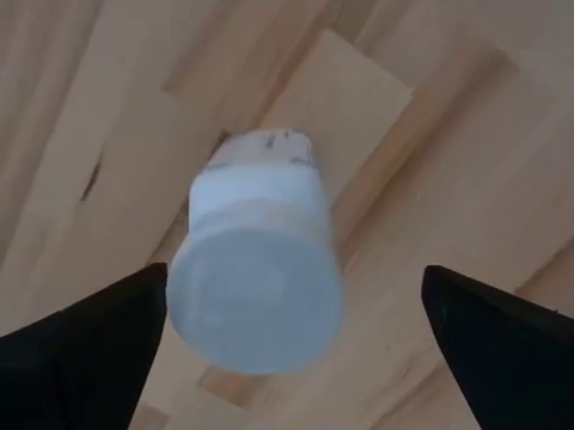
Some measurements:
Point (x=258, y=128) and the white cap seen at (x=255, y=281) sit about 8.4 cm from each other.
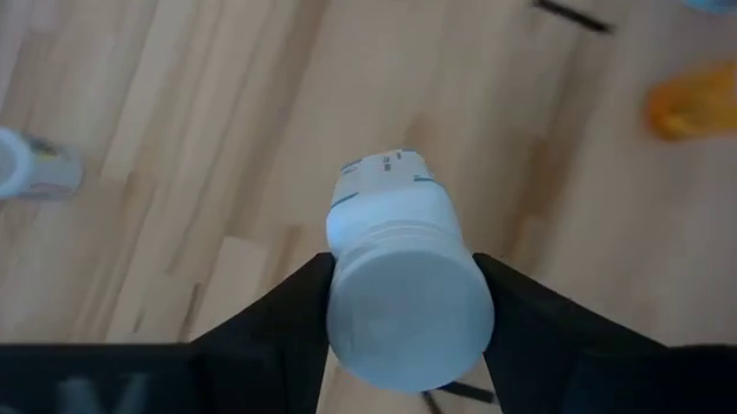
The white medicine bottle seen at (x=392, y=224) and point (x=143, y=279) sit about 33.0 cm from each other.
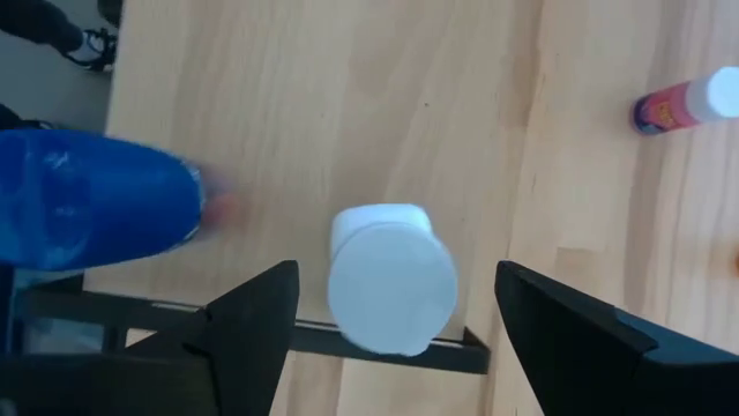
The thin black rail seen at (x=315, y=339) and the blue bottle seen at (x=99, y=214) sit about 9.5 cm from each other.
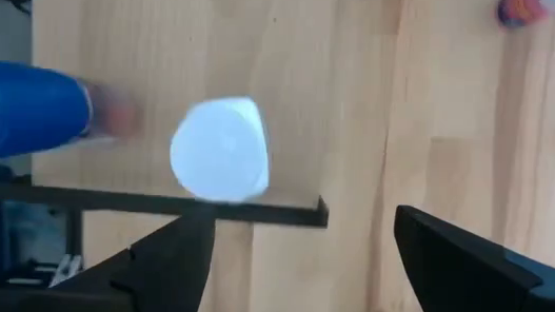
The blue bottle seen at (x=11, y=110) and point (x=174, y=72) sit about 10.1 cm from each other.
